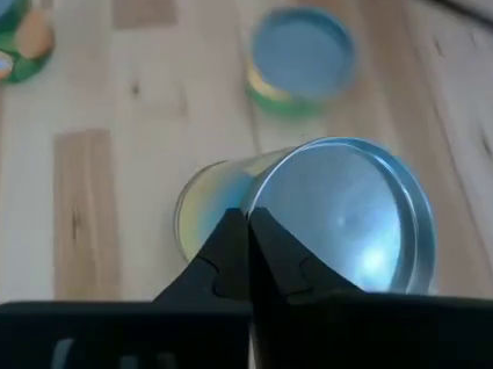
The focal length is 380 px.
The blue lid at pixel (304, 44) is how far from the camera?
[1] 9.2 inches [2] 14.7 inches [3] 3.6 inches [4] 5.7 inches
[1] 9.2 inches
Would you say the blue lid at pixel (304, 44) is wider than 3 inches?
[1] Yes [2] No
[2] No
